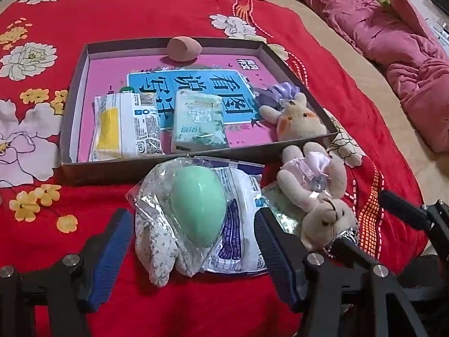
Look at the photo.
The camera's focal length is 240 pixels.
width of the bagged mint-green egg-shaped sponge? Report lengths in mm. Tell me briefly. Just about 38 mm.
How long is the bagged mint-green egg-shaped sponge from one end to the other? Report lengths in mm. Tell me briefly. It's about 59 mm long.
How do the shallow brown cardboard tray and the bagged mint-green egg-shaped sponge compare, which is closer to the camera? Tell me briefly. The bagged mint-green egg-shaped sponge is closer to the camera.
Could you tell me how far apart the bagged mint-green egg-shaped sponge at (196, 196) and the shallow brown cardboard tray at (121, 170) really are? Report lengths in mm. Tell me briefly. I'd say 73 mm.
